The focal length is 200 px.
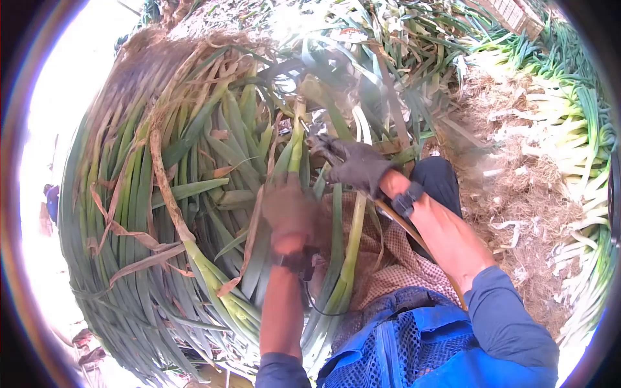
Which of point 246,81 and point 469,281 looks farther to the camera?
point 246,81

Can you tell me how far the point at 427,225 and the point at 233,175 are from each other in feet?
1.197

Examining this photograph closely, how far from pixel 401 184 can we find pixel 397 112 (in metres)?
0.301

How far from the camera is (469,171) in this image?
0.556 meters

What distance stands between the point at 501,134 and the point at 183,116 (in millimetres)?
970

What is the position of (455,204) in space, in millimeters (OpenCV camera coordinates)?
(299, 18, 377)

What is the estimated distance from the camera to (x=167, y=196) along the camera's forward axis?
0.912ft

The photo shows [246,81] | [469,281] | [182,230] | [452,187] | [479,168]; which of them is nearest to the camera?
[469,281]

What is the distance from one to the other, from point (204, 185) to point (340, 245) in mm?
299

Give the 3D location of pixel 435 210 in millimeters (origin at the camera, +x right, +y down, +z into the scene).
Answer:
(167, 21, 263)

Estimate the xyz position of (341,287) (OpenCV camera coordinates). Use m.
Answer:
(0.037, 0.193, 0.392)

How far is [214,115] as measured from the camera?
1.267 feet

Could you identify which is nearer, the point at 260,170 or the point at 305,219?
the point at 305,219

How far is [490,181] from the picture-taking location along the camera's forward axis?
0.493 meters

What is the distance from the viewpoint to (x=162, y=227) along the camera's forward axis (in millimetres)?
299

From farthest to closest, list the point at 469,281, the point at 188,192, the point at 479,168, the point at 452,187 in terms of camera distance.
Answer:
1. the point at 479,168
2. the point at 452,187
3. the point at 188,192
4. the point at 469,281

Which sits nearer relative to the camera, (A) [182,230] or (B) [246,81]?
(A) [182,230]

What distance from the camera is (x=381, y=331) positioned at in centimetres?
21.0

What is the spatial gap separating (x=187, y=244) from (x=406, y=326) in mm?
389

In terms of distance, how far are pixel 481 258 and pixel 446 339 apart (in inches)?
5.32

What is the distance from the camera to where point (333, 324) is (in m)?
0.401

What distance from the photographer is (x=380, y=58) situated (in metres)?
0.471

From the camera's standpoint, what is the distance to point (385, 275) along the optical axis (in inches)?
16.08
